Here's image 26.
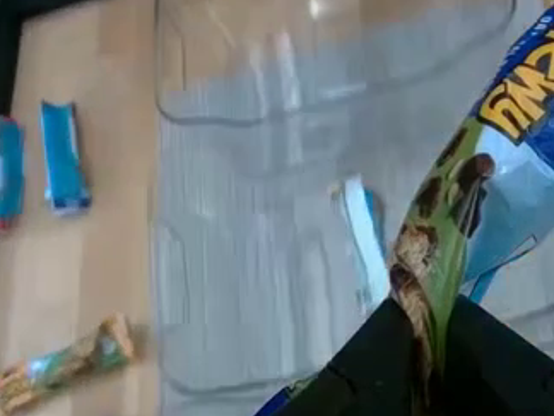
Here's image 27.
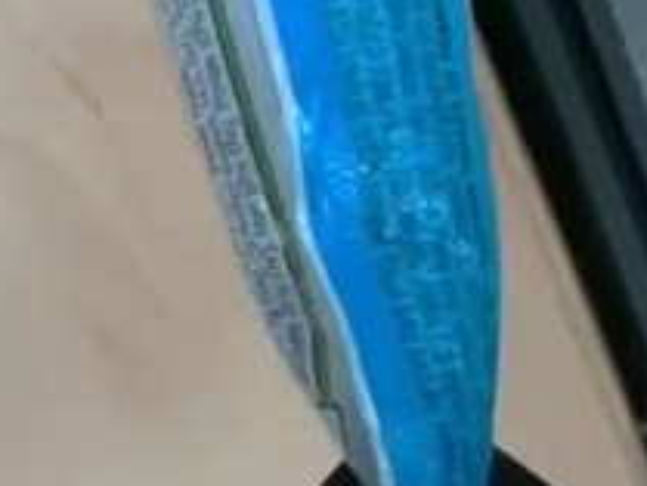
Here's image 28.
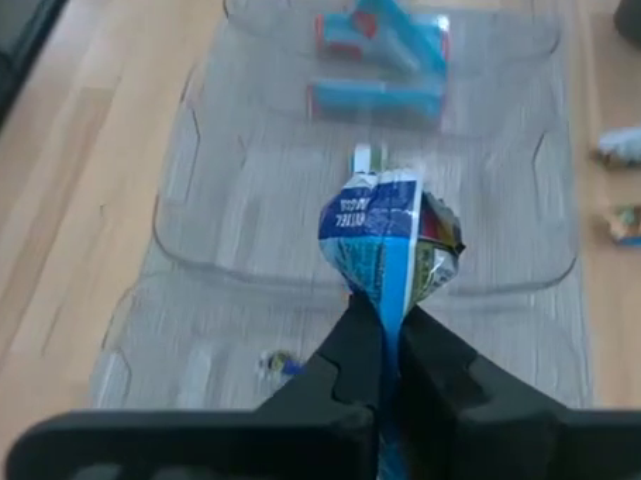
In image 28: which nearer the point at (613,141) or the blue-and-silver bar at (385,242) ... the blue-and-silver bar at (385,242)
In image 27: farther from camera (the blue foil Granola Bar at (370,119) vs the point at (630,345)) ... the point at (630,345)
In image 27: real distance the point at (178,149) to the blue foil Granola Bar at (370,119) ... 6.3 inches
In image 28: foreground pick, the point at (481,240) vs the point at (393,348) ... the point at (393,348)
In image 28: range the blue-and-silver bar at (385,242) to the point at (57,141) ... 15.7 inches
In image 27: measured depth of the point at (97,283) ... 8.6 inches
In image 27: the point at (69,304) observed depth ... 8.5 inches
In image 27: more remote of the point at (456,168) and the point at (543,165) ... the point at (543,165)
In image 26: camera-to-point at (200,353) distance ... 17.8 inches
